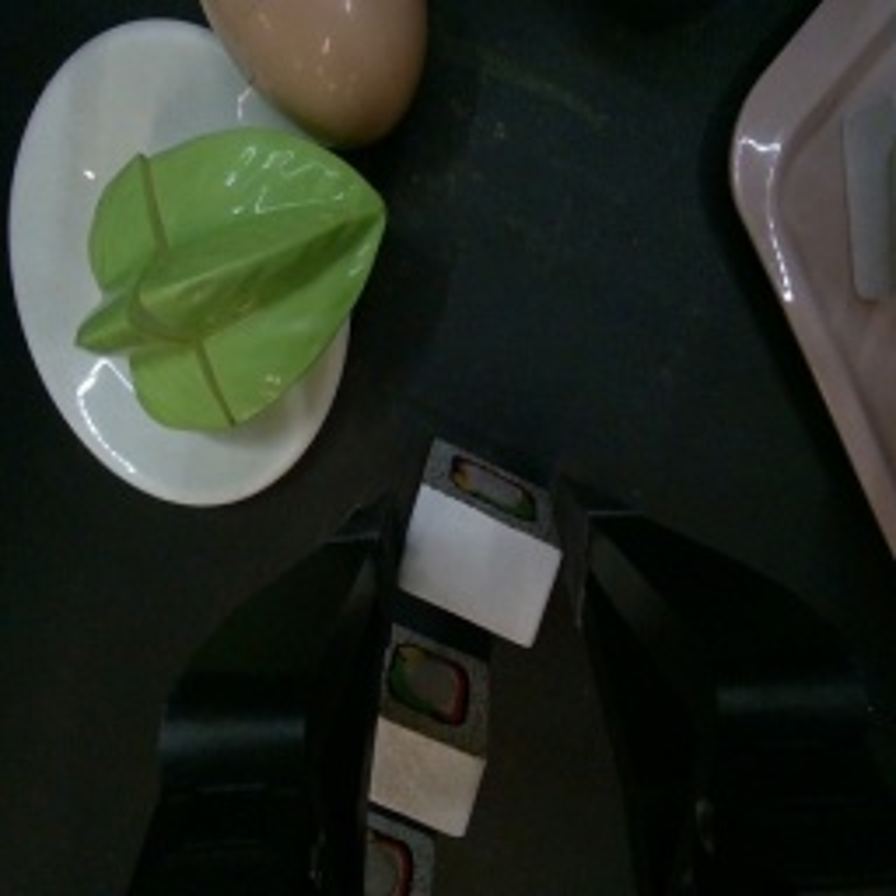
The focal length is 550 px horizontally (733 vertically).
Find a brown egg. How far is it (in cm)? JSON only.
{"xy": [323, 43], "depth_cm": 11.8}
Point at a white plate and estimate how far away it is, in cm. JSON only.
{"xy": [71, 253], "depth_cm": 15.5}
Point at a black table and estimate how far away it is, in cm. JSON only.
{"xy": [666, 316], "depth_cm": 15.5}
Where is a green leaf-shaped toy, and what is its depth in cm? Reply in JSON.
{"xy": [232, 274], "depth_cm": 11.4}
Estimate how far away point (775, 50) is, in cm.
14.3
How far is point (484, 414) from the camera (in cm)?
16.4
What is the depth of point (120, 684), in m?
0.192
